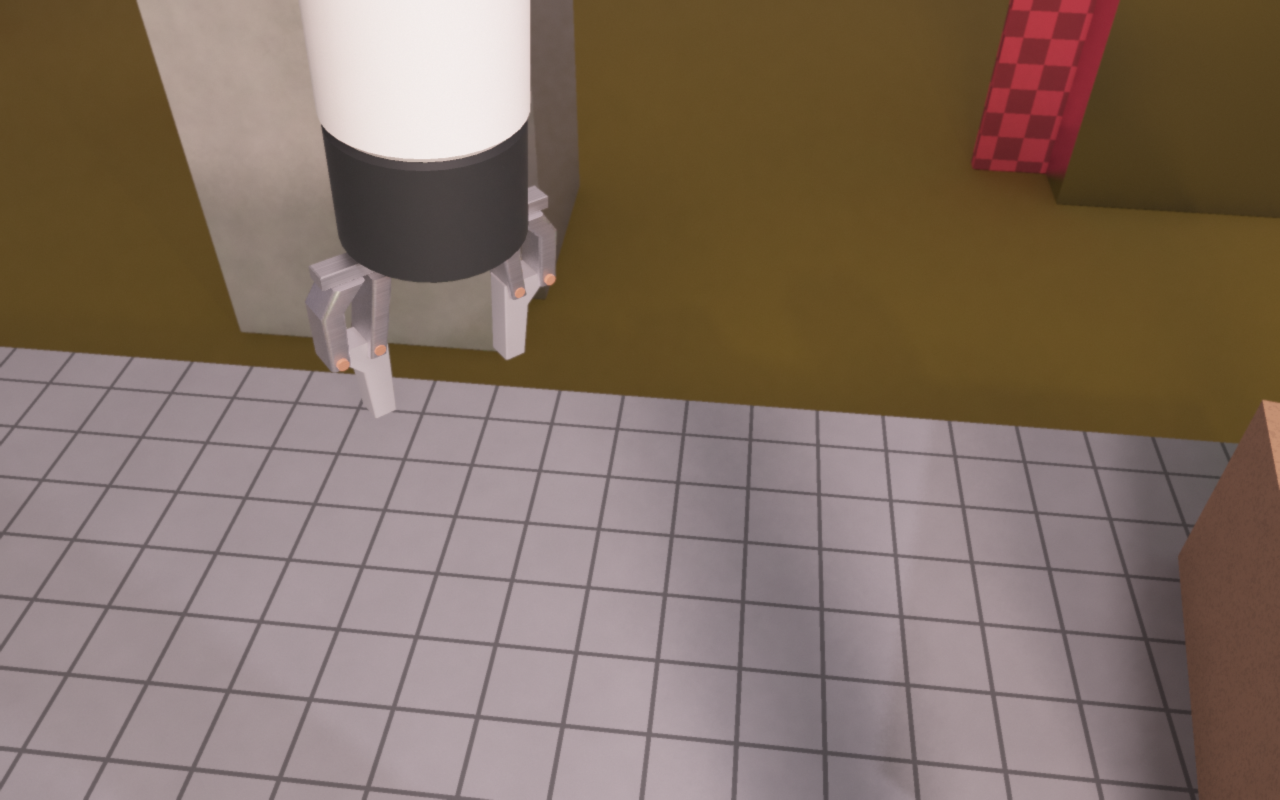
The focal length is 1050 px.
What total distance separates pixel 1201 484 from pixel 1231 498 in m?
0.118

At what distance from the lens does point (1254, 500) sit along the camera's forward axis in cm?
50.1

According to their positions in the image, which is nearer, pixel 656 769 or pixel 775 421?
pixel 656 769

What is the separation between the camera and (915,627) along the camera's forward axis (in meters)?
0.562

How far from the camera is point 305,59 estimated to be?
1.433 m

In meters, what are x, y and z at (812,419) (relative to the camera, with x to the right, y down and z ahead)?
(0.113, 0.013, 0.684)

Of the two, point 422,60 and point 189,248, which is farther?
point 189,248

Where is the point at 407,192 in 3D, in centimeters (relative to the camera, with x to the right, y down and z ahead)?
(-7.4, -6.6, 33.4)

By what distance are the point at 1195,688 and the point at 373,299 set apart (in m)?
0.442

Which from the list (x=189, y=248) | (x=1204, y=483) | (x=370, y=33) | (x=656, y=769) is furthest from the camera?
(x=189, y=248)

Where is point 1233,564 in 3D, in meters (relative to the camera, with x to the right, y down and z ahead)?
(0.289, 0.080, 0.511)

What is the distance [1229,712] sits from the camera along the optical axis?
476 mm

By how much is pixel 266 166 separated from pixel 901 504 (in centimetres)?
123.6

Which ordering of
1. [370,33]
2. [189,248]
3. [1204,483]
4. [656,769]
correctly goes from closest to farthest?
[370,33]
[656,769]
[1204,483]
[189,248]

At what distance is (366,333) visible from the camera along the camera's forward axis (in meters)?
0.388

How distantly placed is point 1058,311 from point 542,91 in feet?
3.174

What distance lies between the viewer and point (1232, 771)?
1.506 feet

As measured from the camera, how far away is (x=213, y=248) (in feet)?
6.468

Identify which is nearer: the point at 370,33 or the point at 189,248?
the point at 370,33

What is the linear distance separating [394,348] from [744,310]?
0.604 metres

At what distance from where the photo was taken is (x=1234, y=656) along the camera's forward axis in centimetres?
48.5

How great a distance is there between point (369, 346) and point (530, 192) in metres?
0.086

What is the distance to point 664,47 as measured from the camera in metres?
2.658
